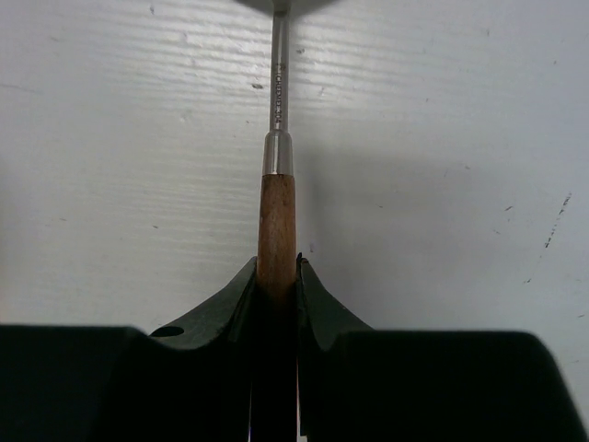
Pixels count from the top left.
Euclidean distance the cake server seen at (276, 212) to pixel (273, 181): 1 centimetre
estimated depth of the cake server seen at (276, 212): 11 centimetres
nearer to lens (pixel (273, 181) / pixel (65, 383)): pixel (65, 383)
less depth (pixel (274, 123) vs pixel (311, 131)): pixel (274, 123)
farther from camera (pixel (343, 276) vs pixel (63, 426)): pixel (343, 276)
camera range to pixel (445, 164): 15 centimetres
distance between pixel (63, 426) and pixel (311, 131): 14 centimetres
